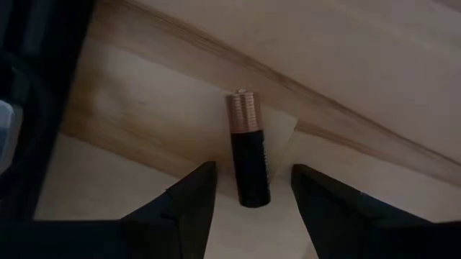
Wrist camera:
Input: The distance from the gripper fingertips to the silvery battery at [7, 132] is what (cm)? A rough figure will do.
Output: 10
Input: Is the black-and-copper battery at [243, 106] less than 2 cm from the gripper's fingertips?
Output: no
